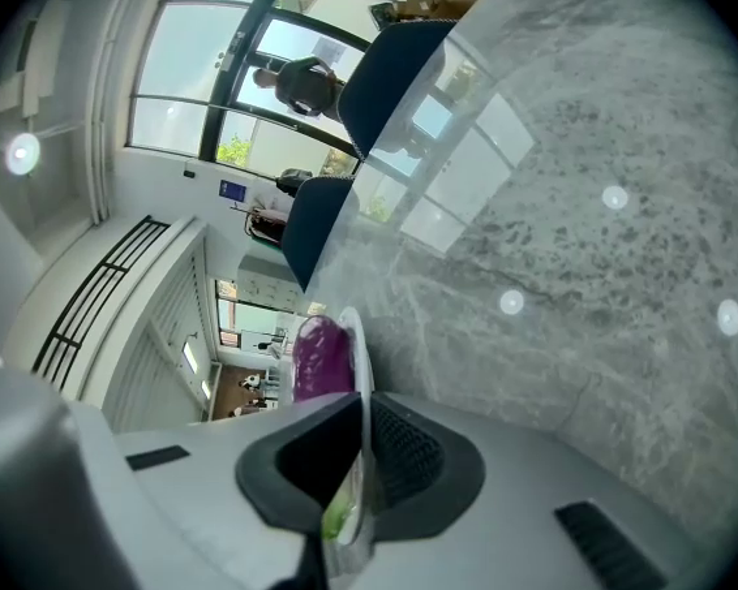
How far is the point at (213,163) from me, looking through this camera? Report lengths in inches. roughly 93.6 inches
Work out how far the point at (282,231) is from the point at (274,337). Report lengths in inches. roughly 131.7 inches
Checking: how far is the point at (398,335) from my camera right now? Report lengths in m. roughly 0.134 meters
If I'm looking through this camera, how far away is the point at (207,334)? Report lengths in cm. roughly 475.0 centimeters
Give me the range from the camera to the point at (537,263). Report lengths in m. roughly 0.065 meters
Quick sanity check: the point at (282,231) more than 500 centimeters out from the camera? no
